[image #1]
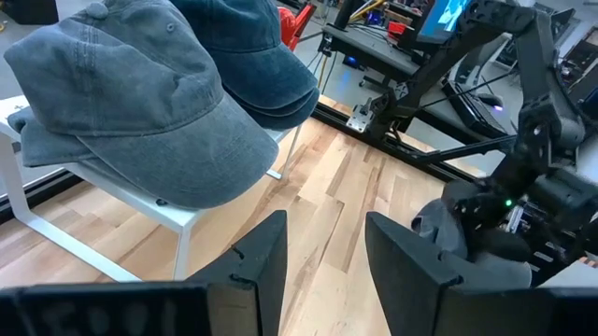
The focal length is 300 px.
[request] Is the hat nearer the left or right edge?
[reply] left
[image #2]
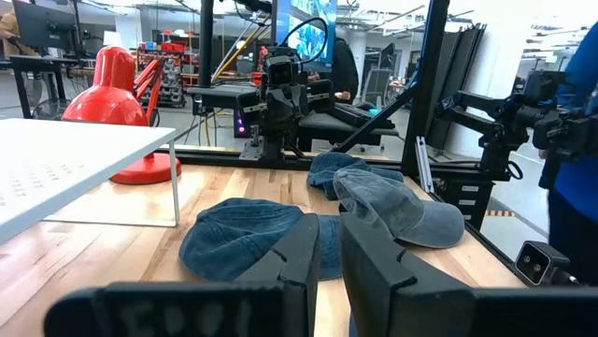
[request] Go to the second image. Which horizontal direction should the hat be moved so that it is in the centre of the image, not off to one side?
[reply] left
